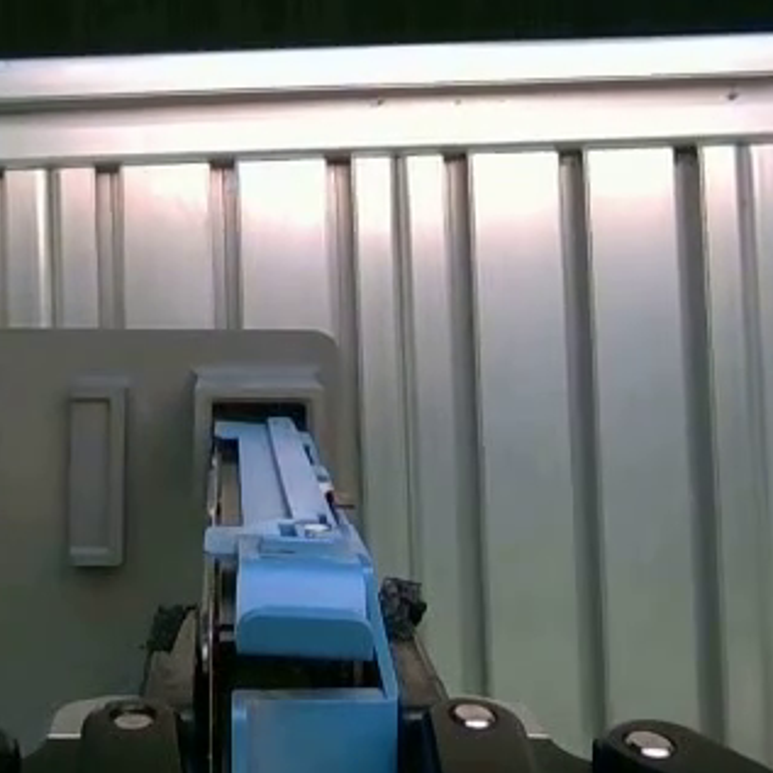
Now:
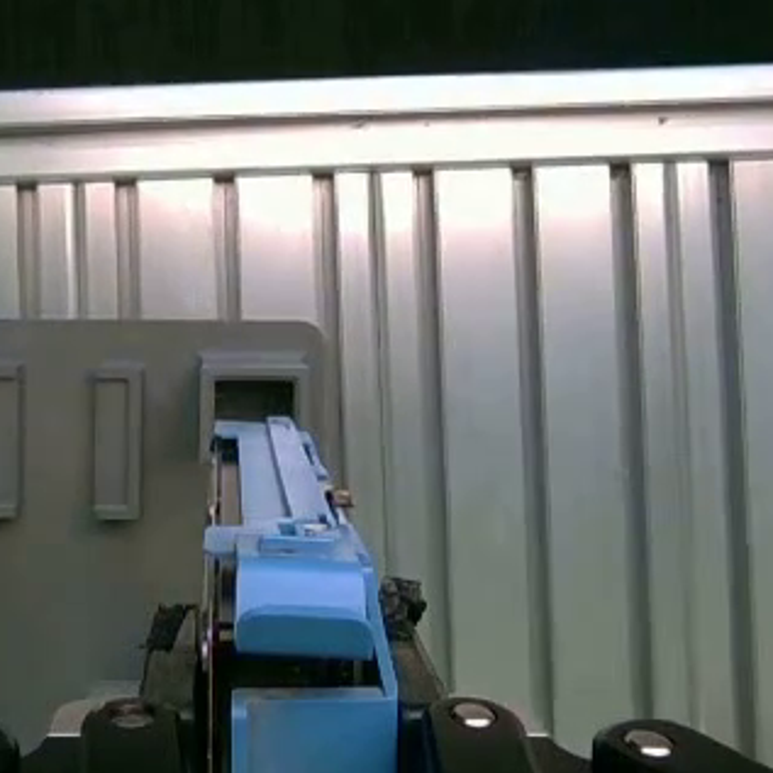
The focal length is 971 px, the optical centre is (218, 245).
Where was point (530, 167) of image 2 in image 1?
[580, 149]
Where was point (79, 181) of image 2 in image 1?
[53, 167]
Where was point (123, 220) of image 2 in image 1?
[104, 213]
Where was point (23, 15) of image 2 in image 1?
[13, 5]
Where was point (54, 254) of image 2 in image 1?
[24, 253]
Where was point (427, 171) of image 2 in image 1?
[460, 155]
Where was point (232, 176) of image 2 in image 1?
[232, 161]
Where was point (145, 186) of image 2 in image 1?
[130, 173]
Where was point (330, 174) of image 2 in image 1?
[347, 158]
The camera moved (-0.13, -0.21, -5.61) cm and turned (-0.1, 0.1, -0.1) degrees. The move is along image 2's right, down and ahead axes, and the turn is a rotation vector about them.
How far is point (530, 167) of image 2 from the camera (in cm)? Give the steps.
Match in image 1: (580, 149)
Lens distortion: small
Without the rotation = (580, 149) rotated by (0.1, -0.1, 0.1) degrees = (578, 148)
Shift in x = 578 − 530 = 48 px
Pixels from centre = 578 − 218 = 360 px
Depth = (focal length × move right − pixels from centre × move ahead) / shift = (971 × (-0.13) − 360 × (-5.61)) / 48 = (-126.23 − (-2019.6)) / 48 = 1893.37 / 48 = 39.4 cm
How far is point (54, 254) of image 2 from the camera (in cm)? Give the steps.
Match in image 1: (24, 253)
Lens distortion: small
Without the rotation = (24, 253) rotated by (0.1, -0.1, 0.1) degrees = (22, 251)
Shift in x = 22 − 54 = -32 px
Pixels from centre = 22 − 218 = -196 px
Depth = (focal length × move right − pixels from centre × move ahead) / shift = (971 × (-0.13) − (-196) × (-5.61)) / (-32) = (-126.23 − 1099.56) / (-32) = -1225.79 / (-32) = 38.3 cm
